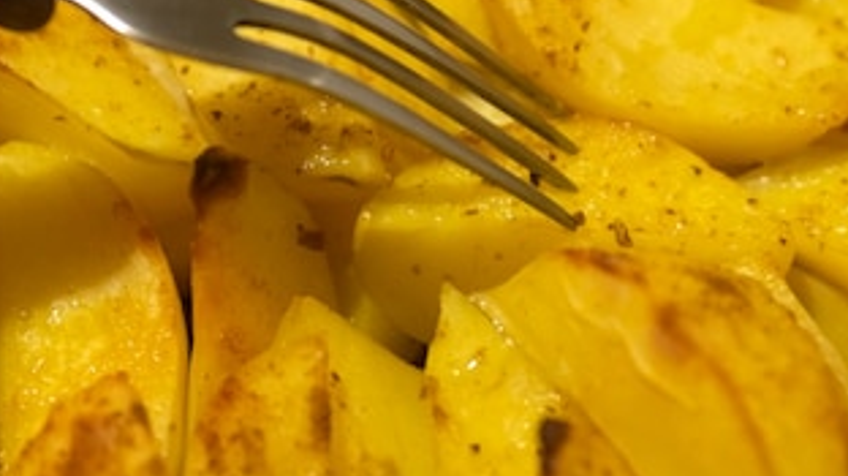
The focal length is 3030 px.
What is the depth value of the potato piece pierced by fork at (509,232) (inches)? It's roughly 14.6in from the lens.
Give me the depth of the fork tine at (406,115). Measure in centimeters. Depth: 36.3cm.
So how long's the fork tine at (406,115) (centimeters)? I'd put the fork tine at (406,115) at 4.5cm.
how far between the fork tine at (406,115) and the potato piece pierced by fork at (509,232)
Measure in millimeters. Around 21mm.
